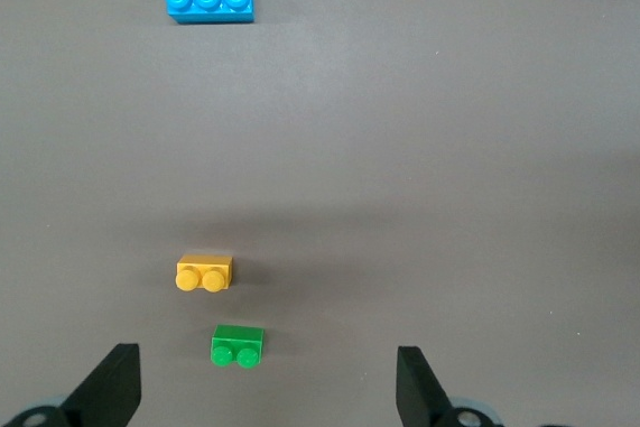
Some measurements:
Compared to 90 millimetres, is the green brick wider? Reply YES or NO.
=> NO.
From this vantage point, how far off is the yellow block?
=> 524 millimetres.
